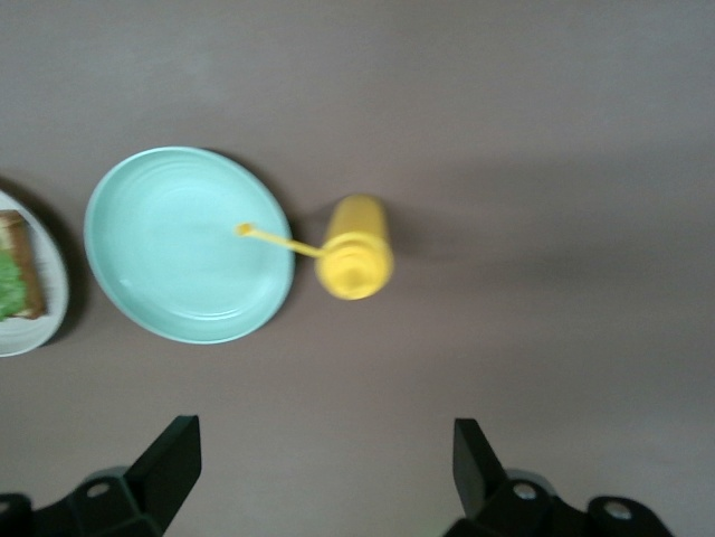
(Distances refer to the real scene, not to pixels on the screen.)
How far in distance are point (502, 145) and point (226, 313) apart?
0.320 metres

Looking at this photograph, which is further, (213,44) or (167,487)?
(213,44)

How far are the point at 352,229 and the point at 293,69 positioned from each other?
175 mm

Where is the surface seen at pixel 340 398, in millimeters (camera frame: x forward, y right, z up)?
(500, -23, -148)

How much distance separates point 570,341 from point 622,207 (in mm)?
149

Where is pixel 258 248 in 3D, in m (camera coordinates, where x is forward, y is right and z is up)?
(0.432, -0.102, 0.022)

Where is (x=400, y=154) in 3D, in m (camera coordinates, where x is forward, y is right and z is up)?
(0.400, 0.037, 0.107)

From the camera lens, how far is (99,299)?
0.465 metres

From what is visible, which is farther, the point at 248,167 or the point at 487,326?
the point at 487,326

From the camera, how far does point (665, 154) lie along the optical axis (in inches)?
15.49

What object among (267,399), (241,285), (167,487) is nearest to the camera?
(167,487)

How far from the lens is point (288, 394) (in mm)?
501

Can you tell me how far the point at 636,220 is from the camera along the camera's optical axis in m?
0.416

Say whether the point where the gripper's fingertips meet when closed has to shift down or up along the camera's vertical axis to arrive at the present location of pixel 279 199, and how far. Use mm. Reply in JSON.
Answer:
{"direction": "up", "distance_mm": 128}

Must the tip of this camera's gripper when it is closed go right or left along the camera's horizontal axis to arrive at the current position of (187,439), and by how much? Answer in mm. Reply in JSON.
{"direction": "left", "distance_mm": 45}

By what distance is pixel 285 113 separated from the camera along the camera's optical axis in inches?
15.41

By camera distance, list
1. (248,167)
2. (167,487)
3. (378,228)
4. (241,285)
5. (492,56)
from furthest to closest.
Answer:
(241,285)
(248,167)
(492,56)
(378,228)
(167,487)

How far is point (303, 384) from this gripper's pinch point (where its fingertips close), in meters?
0.343

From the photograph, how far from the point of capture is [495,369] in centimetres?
47.9

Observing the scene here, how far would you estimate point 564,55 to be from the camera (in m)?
0.368

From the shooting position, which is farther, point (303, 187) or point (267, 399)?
point (267, 399)

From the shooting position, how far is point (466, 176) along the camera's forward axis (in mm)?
405

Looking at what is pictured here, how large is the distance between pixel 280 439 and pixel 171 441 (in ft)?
1.400

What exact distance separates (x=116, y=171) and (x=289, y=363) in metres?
0.258

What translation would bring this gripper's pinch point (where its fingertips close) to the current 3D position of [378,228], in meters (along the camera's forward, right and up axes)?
(0.169, 0.024, 0.092)

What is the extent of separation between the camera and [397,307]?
1.497 ft

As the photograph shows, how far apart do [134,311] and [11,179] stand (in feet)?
0.569
